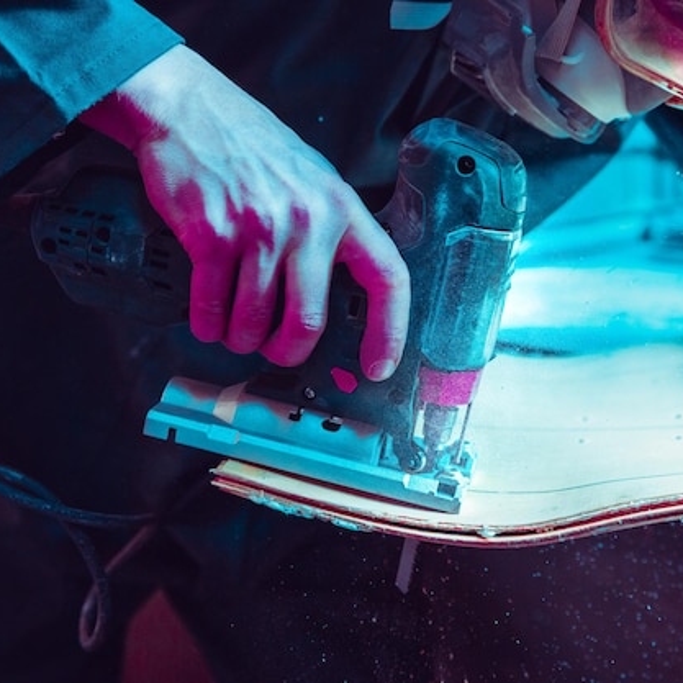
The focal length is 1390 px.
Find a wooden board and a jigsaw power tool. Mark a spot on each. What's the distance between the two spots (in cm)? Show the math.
Wooden board: at (634, 415), depth ~ 74.8 cm
Jigsaw power tool: at (328, 385), depth ~ 67.8 cm
Difference across the image ~ 16.1 cm
Depth difference = 74.8 - 67.8 = 7.0 cm
Total distance = sqrt(difference across the image**2 + depth difference**2) = sqrt(16.1**2 + 7.0**2) = 17.6 cm
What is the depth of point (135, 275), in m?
0.652
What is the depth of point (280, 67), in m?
0.726
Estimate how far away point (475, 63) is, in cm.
72.5
